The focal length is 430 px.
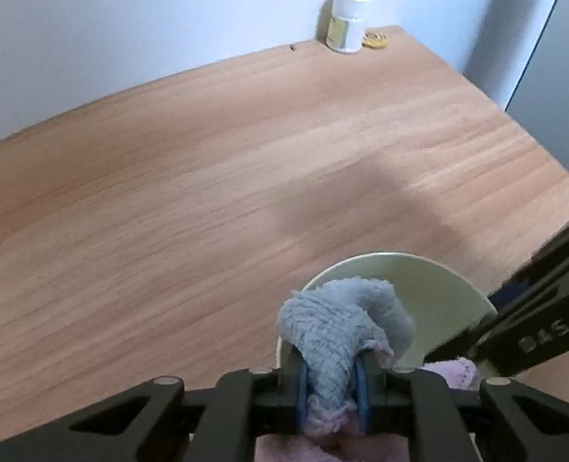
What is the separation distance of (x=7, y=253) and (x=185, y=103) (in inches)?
8.02

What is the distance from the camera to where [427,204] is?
336 millimetres

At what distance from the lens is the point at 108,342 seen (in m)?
0.252

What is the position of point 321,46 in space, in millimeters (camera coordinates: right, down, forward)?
(38, -207, 459)

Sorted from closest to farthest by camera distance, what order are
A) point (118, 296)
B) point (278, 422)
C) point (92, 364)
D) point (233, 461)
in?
point (233, 461) < point (278, 422) < point (92, 364) < point (118, 296)

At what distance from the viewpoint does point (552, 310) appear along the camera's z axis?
12.1 centimetres

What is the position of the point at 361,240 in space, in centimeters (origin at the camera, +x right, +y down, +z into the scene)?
(5.5, 0.7, 31.1)

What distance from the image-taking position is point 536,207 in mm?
348

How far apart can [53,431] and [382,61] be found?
1.551ft

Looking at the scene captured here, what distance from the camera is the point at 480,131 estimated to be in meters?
0.401

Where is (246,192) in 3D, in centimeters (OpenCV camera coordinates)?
(-2.9, -2.9, 32.8)

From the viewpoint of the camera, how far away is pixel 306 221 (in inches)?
12.47

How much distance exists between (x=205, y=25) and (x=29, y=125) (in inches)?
7.53

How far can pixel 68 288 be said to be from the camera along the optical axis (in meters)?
0.270

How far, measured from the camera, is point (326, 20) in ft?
1.490

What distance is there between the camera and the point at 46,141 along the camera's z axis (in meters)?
0.347

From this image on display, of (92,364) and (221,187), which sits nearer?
(92,364)

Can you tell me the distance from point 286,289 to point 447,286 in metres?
0.107

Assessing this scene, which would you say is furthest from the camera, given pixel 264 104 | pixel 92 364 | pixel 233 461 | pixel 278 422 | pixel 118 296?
pixel 264 104

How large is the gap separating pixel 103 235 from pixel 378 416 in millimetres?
256

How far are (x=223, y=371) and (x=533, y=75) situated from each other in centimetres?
58.0

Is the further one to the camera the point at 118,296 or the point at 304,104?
the point at 304,104

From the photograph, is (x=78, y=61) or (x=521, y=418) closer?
(x=521, y=418)
